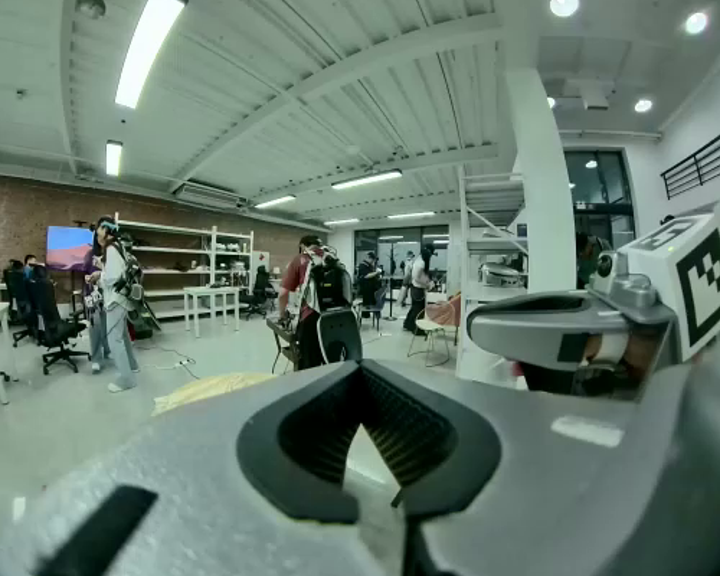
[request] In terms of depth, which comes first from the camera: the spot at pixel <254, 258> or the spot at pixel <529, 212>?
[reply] spot at pixel <529, 212>
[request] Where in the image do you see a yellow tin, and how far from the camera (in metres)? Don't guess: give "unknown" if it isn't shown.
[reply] unknown
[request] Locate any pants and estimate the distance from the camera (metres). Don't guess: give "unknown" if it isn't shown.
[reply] <209, 389>, 0.77 m
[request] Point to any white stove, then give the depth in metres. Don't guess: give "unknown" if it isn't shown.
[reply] unknown
